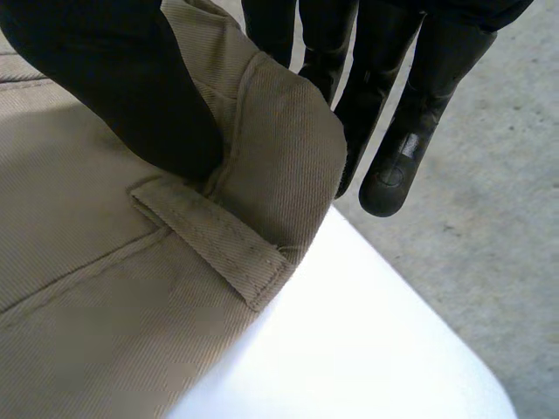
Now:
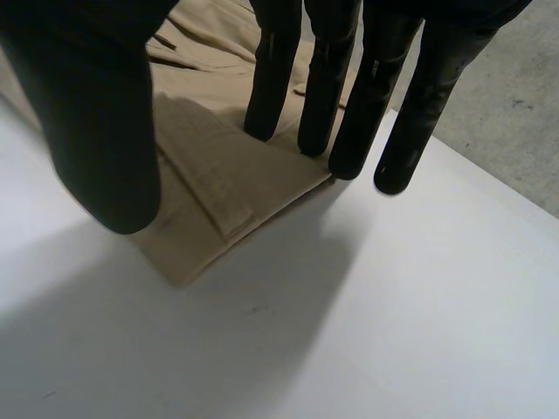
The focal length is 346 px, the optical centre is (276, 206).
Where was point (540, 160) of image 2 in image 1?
[460, 287]
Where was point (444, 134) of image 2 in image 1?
[377, 241]
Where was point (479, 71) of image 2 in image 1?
[418, 189]
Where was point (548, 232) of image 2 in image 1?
[458, 365]
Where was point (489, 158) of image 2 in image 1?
[415, 274]
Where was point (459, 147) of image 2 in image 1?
[390, 257]
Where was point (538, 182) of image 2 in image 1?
[456, 308]
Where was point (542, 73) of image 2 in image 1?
[473, 207]
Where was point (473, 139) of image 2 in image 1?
[404, 252]
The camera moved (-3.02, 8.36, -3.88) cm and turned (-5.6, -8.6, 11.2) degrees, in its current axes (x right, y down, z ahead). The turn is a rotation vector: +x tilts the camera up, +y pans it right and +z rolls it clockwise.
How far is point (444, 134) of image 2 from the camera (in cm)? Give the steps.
Same point in image 1: (377, 241)
Lens distortion: small
With the camera's turn undone = (377, 241) rotated by (5.6, 8.6, -11.2) degrees = (438, 182)
Shift in y = 182 - 134 = 48 px
Pixels from centre = 182 - 206 = -24 px
Depth = (focal length · move down - pixels from centre · move ahead) / shift = (346 · 8.36 - (-24) · (-3.88)) / 48 = (2892.56 - 93.12) / 48 = 2799.44 / 48 = 58.3 cm
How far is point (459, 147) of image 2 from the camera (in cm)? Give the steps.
Same point in image 1: (390, 257)
Lens distortion: small
With the camera's turn undone = (390, 257) rotated by (5.6, 8.6, -11.2) degrees = (455, 196)
Shift in y = 196 - 147 = 49 px
Pixels from centre = 196 - 206 = -10 px
Depth = (focal length · move down - pixels from centre · move ahead) / shift = (346 · 8.36 - (-10) · (-3.88)) / 49 = (2892.56 - 38.8) / 49 = 2853.76 / 49 = 58.2 cm
